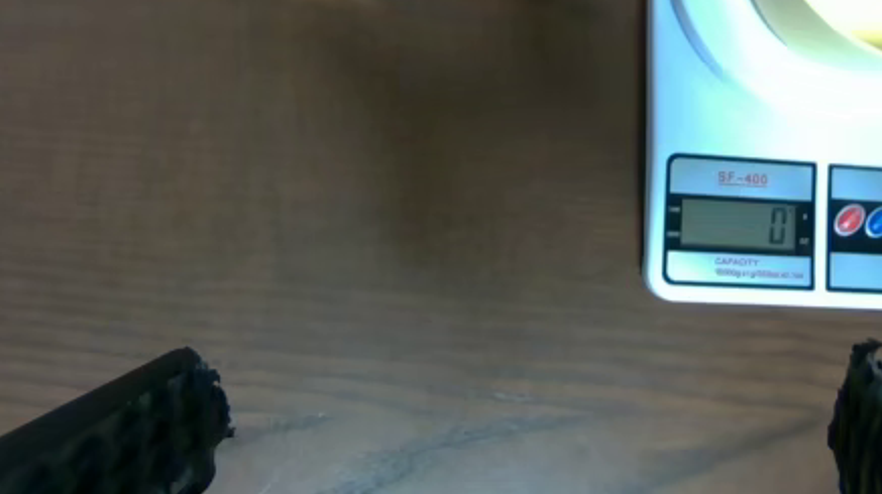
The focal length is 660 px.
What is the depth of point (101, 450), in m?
0.073
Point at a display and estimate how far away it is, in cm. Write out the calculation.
Pixel: (723, 224)
Edge pixels: (681, 222), (794, 227)
Size in pixels = √((794 − 681)² + (227 − 222)²) = 113 px
True size ≈ 5.0 cm
Distance from the camera = focal length × true size / size in pixels = 660 × 5.0 / 113 = 29.2 cm
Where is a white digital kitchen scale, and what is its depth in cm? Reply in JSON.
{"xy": [814, 158], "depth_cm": 28.6}
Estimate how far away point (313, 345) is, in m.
0.268
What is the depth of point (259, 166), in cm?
28.1
